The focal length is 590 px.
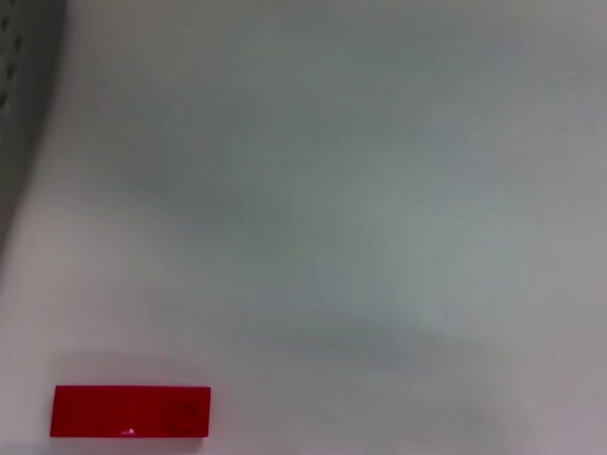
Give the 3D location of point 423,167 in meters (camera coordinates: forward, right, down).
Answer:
(0.222, 0.045, -0.022)

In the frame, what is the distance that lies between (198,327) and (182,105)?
0.275 feet

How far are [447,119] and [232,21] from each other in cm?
9.3

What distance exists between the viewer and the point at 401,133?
0.226 meters

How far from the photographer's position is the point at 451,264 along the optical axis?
0.212 m

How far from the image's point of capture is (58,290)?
0.665 ft

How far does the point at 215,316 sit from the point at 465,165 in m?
0.107

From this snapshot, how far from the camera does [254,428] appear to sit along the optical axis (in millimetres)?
193

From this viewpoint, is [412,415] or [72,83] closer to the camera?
[412,415]

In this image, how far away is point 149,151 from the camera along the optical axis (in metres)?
0.219

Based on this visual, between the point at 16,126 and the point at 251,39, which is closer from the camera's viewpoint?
the point at 16,126

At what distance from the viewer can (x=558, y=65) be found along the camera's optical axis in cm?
23.8

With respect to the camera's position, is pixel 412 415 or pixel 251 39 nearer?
pixel 412 415

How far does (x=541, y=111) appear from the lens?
232mm

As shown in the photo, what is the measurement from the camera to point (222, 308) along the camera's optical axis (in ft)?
0.667

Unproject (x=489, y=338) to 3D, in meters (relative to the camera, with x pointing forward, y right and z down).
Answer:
(0.205, 0.063, 0.038)

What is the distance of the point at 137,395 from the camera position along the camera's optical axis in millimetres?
184

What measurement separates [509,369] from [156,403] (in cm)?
11.6

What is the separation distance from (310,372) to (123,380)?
2.41 inches

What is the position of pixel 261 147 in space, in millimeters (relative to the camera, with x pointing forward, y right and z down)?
(221, -15, -30)

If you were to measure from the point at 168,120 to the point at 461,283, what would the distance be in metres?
0.122
